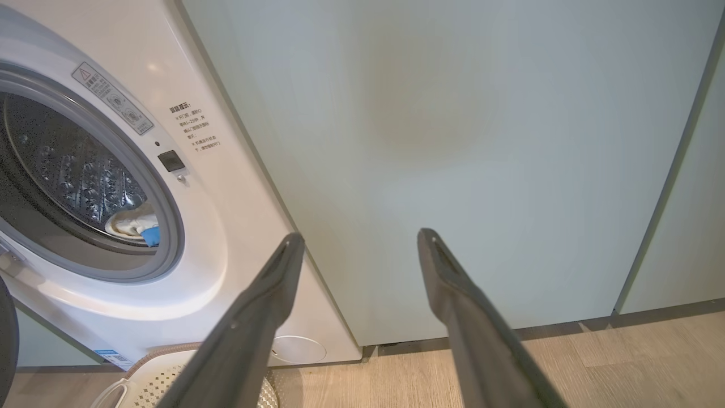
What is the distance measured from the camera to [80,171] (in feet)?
1.427

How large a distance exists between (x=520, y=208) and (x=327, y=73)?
9.93 inches

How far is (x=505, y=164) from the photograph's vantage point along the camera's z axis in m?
0.280

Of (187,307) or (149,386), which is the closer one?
(187,307)

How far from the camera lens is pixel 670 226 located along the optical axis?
0.323 metres

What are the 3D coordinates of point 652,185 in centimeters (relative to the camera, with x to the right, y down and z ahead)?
(31.9, -2.3, 29.0)

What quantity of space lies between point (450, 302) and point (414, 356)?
0.540m

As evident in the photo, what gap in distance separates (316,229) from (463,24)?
25.2cm

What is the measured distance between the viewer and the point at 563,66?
0.226 m

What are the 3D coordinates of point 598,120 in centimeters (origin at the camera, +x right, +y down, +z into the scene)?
(22.3, -8.0, 25.2)

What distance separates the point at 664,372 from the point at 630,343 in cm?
5.9

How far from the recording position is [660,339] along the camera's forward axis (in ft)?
1.475

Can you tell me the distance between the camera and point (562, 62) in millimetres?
224

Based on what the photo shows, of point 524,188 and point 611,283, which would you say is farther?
point 611,283

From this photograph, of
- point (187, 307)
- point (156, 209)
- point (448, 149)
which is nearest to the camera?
point (448, 149)

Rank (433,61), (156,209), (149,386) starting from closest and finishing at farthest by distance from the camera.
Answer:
1. (433,61)
2. (156,209)
3. (149,386)

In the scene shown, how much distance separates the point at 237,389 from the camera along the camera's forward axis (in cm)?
5.6

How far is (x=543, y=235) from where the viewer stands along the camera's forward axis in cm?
33.4

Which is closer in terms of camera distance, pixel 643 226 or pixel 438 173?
pixel 438 173

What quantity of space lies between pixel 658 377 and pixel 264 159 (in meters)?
0.674

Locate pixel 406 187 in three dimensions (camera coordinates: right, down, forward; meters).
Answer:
(0.047, -0.019, 0.300)

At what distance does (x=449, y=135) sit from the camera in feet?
0.864

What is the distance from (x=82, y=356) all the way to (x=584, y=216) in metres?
0.995
